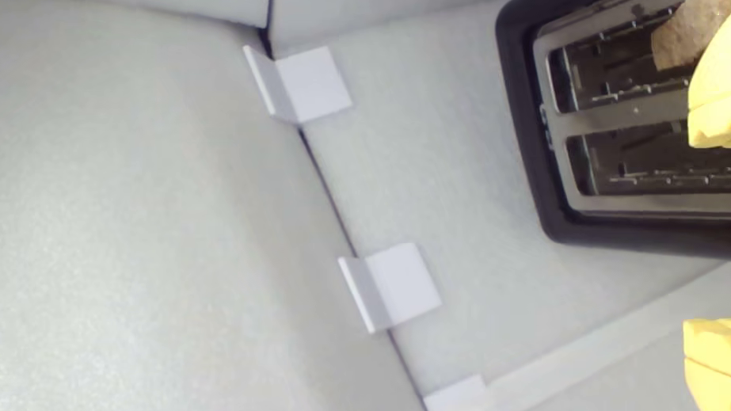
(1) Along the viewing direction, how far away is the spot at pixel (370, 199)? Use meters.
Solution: Somewhere near 0.603 m.
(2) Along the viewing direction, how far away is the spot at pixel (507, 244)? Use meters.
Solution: Somewhere near 0.599 m.
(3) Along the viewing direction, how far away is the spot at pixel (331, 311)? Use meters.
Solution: Somewhere near 0.479 m.
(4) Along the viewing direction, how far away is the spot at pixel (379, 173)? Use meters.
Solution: Somewhere near 0.615 m.
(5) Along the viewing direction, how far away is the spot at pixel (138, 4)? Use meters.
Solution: Somewhere near 0.508 m.
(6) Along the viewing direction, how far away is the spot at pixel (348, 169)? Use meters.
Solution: Somewhere near 0.614 m.
